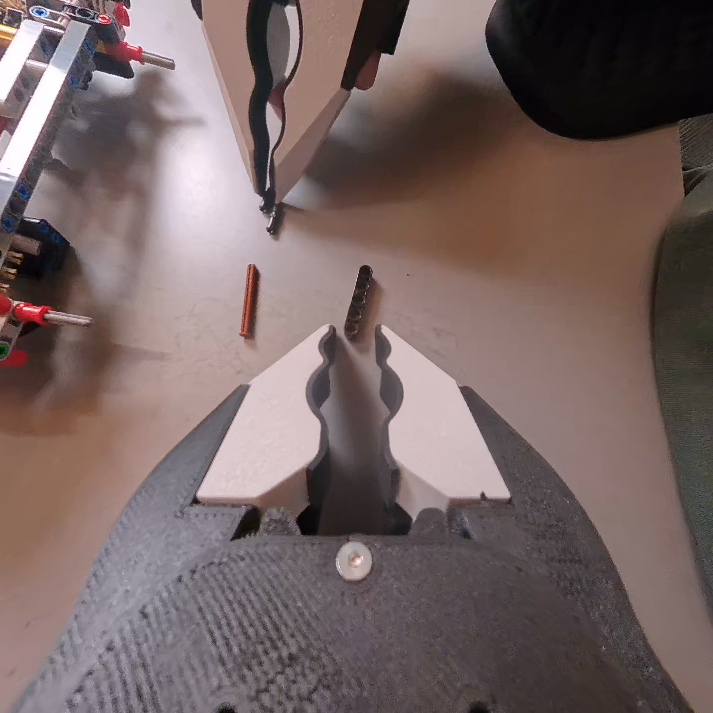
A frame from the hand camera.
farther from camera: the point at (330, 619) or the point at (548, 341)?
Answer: the point at (548, 341)
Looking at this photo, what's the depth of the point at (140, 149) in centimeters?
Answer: 17.5 centimeters
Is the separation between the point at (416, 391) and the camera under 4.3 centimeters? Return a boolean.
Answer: false
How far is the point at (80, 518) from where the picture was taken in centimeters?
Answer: 13.2 centimeters
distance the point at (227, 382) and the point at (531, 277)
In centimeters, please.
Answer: 17.3 centimeters
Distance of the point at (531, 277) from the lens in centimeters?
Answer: 16.8 centimeters
